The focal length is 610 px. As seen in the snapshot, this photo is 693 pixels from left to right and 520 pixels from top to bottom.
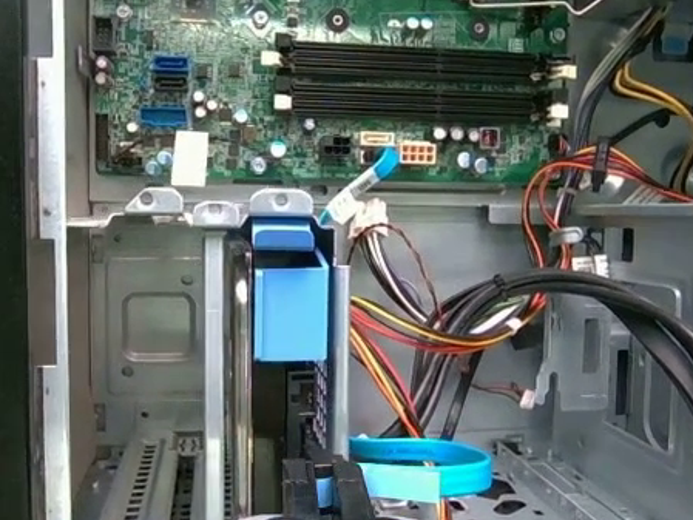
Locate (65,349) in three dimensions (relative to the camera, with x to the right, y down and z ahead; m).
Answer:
(-0.071, 0.023, 0.149)

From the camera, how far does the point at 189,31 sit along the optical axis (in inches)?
11.37

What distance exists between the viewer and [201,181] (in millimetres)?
236

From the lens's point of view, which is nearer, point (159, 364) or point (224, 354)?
point (224, 354)

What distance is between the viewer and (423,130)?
31.6 cm

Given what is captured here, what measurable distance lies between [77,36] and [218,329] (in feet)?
0.567

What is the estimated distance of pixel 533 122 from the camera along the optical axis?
329 mm

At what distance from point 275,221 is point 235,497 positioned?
8.2 centimetres

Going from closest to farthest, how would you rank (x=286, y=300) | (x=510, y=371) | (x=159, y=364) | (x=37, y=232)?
(x=37, y=232), (x=286, y=300), (x=159, y=364), (x=510, y=371)

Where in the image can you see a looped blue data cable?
[417, 463]

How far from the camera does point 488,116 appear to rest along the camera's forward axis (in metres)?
0.319

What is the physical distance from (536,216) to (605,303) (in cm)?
7.4

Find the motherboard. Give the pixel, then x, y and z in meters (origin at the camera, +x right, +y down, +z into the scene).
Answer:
(340, 25), at (-0.003, -0.117, 0.304)

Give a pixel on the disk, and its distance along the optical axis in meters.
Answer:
[294,289], 0.169 meters

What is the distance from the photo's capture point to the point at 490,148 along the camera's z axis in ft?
1.052

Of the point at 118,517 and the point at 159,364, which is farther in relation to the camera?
the point at 159,364

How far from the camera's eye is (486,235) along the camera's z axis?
1.122ft

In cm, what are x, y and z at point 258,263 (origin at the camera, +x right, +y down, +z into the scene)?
(-2.5, 0.1, 17.0)

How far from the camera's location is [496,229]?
34.3 cm

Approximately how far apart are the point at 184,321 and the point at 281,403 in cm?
15.4
